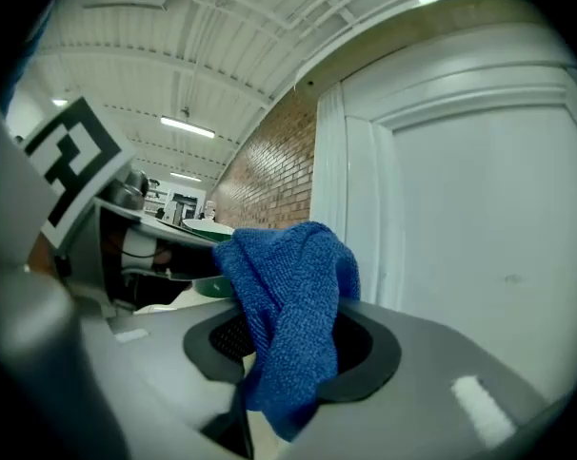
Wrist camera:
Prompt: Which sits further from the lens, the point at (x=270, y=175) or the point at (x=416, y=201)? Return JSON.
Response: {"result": "point at (x=270, y=175)"}

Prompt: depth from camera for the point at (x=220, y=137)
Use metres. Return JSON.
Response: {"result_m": 2.967}

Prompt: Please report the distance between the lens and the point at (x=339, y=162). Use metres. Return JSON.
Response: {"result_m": 0.148}

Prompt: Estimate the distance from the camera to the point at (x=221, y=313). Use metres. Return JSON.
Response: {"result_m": 0.069}

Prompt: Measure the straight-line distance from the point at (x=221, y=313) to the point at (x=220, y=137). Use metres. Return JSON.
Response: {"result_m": 4.056}

